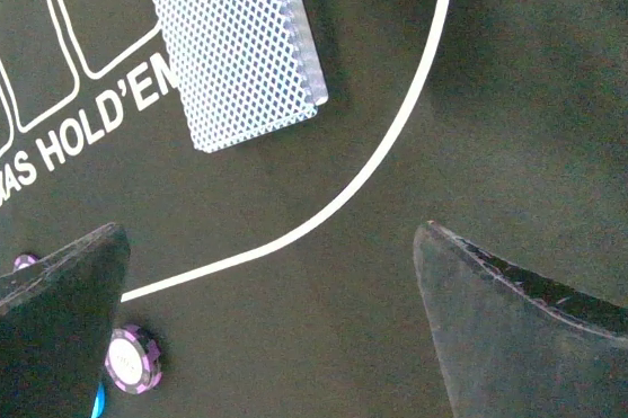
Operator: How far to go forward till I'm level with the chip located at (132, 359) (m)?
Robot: About 0.014 m
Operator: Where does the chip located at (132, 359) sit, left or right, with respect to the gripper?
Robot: Left
